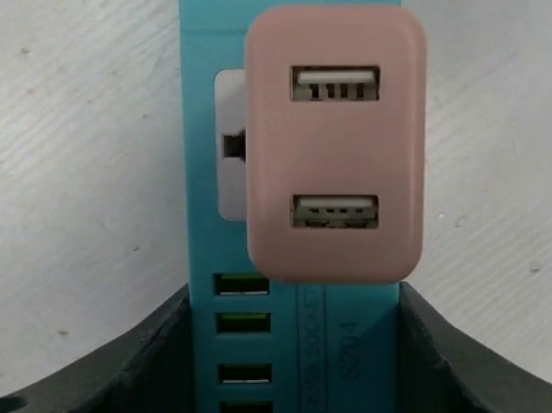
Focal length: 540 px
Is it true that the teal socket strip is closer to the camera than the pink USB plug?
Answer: no
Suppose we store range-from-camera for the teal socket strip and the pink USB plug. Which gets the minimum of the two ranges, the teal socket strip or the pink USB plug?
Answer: the pink USB plug
